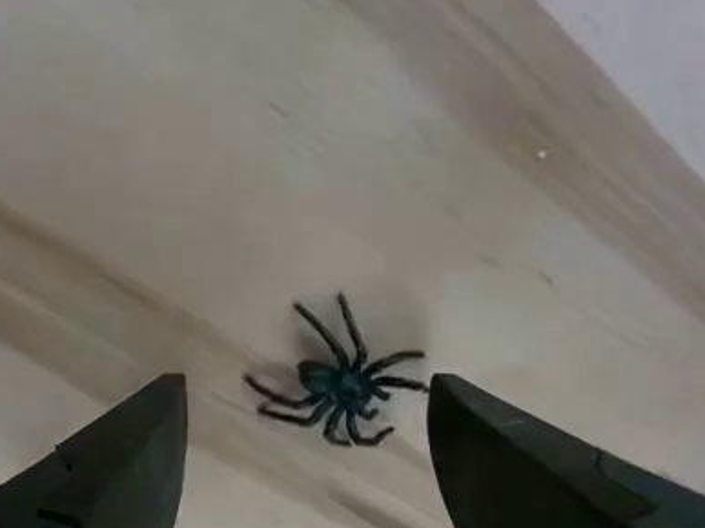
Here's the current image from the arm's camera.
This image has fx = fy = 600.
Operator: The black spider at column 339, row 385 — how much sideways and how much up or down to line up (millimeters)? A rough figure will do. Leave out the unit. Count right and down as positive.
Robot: (+3, -3)
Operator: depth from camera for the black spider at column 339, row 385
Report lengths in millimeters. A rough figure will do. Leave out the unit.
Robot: 112
